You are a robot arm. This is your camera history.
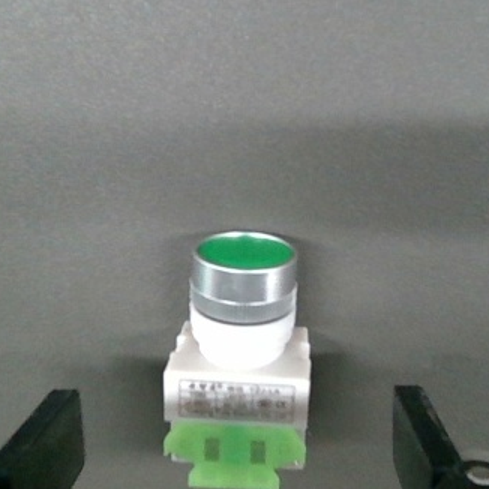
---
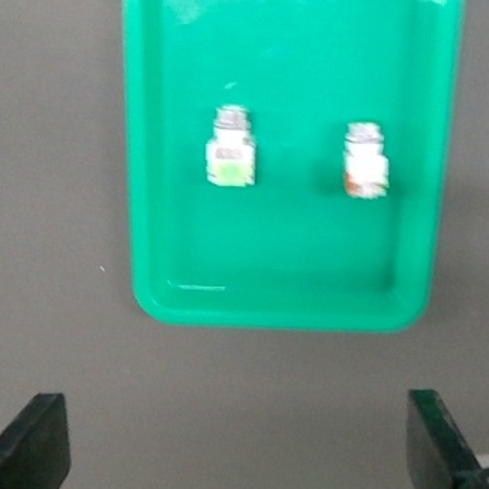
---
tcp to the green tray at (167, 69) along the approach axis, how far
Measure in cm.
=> About 34.3cm
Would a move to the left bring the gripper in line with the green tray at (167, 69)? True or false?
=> True
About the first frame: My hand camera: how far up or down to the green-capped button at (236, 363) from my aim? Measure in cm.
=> 2.4cm up
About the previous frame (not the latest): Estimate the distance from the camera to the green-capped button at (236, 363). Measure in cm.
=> About 14.9cm
